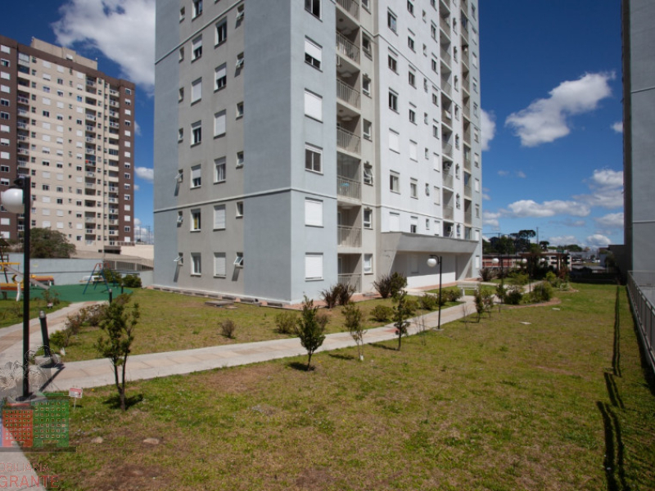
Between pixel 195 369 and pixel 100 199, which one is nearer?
pixel 195 369

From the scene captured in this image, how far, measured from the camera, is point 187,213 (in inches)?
971

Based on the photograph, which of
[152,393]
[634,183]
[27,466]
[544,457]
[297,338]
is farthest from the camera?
[634,183]

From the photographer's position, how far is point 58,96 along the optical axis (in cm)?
7028

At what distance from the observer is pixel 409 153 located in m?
28.3

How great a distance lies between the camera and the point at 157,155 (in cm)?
2717

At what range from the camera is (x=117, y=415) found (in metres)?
5.27

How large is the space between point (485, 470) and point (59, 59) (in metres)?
93.1

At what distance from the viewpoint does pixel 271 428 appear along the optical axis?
16.8ft

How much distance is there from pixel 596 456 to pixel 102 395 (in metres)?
7.14

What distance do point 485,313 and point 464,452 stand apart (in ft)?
47.8

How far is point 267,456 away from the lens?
4379mm

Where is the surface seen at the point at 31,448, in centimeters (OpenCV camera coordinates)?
(-344, 236, 424)

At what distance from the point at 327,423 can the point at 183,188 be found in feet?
74.9

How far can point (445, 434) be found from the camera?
16.8 ft

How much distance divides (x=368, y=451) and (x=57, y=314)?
14517 mm

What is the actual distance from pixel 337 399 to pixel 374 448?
68.2 inches

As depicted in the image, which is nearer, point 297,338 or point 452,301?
point 297,338

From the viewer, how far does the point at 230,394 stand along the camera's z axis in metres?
6.35

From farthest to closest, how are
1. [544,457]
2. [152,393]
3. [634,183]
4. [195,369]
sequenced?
[634,183] > [195,369] > [152,393] > [544,457]

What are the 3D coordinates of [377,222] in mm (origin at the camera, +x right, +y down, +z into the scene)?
(3372, -1570, 24849)

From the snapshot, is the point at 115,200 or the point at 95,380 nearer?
the point at 95,380

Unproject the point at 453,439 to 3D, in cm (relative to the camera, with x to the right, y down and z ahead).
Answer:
(169, 259, 497)
